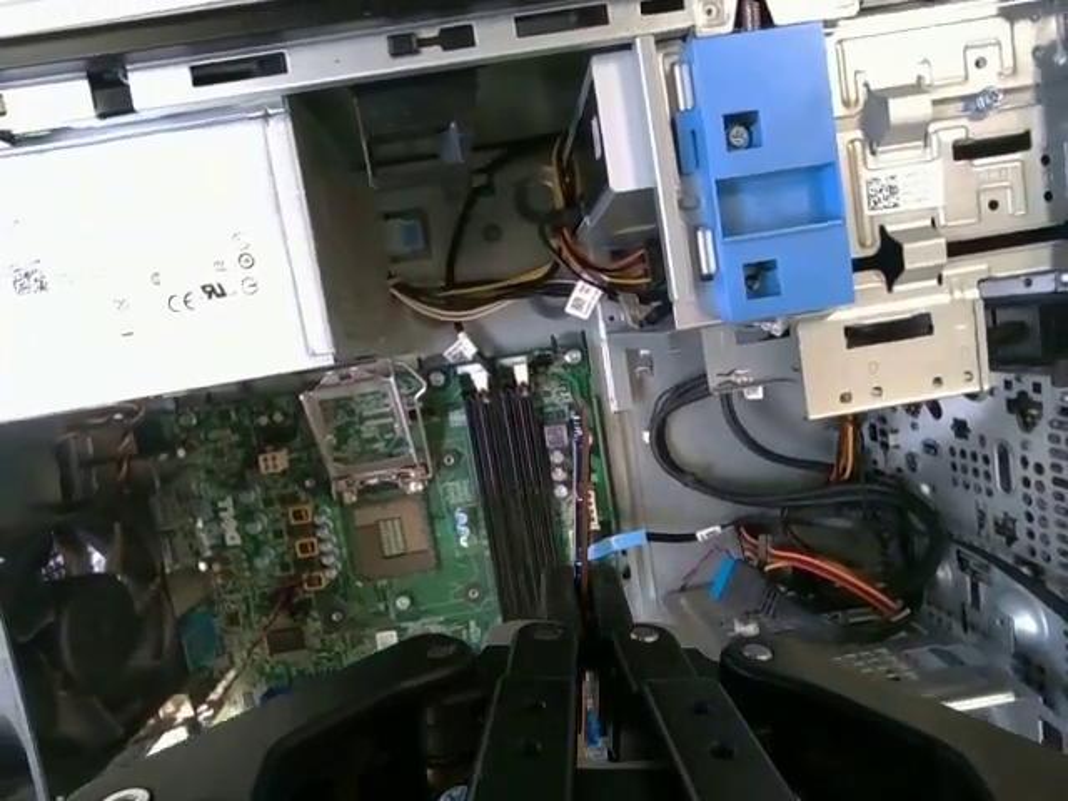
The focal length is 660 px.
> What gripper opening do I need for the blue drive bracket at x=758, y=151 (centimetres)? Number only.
4
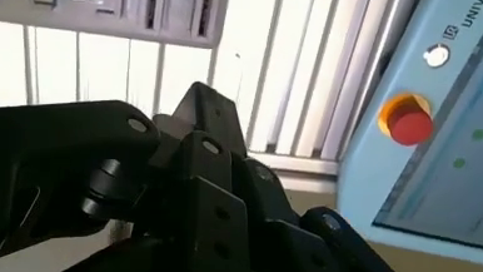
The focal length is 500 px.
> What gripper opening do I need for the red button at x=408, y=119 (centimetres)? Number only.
3
